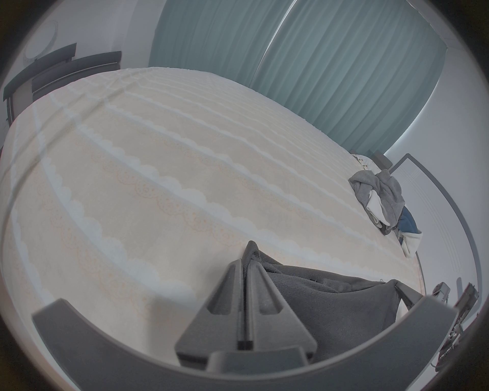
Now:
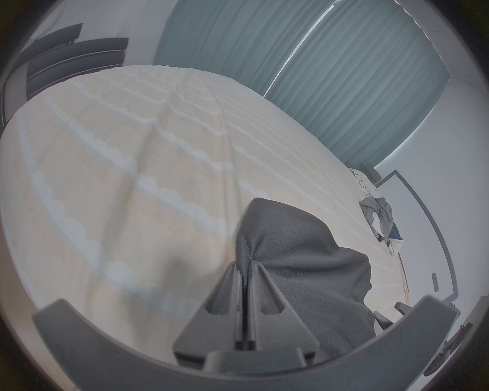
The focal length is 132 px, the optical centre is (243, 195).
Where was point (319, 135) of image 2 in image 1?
[315, 121]
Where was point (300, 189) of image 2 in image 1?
[158, 125]
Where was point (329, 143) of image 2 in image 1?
[327, 129]
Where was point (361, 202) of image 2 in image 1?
[351, 178]
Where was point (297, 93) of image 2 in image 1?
[284, 78]
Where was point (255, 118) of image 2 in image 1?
[180, 87]
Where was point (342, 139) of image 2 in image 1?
[342, 123]
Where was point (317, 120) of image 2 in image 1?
[309, 104]
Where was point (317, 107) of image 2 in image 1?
[308, 89]
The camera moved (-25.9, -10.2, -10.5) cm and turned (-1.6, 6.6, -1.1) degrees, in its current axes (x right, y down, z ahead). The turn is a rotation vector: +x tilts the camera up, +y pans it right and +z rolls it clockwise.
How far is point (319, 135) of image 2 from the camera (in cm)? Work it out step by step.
Same point in image 1: (315, 121)
Lens distortion: too large to triangulate
Depth ≈ 133.5 cm
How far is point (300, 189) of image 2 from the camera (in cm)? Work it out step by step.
Same point in image 1: (158, 125)
Lens distortion: too large to triangulate
Depth ≈ 25.1 cm
